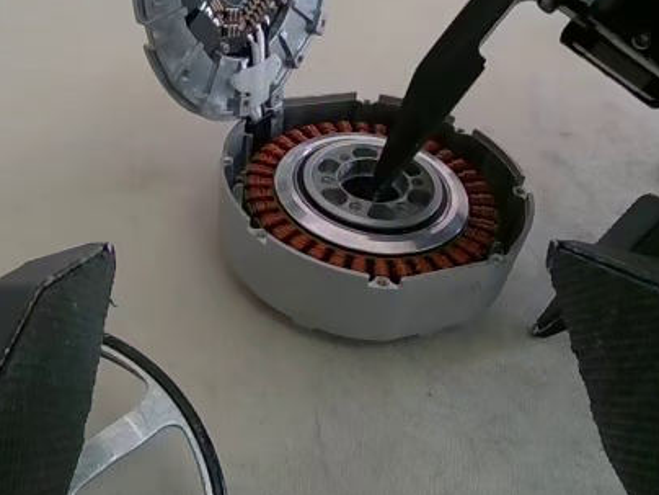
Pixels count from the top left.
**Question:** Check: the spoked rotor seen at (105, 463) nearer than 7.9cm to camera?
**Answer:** No

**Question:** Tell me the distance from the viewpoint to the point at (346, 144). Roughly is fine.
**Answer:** It's roughly 19cm from the lens.

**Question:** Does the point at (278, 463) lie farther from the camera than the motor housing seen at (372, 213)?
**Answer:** No

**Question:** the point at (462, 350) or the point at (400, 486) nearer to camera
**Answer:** The point at (400, 486), by the look of it.

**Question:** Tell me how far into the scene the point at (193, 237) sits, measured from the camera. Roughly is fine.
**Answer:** I'd estimate 19cm.

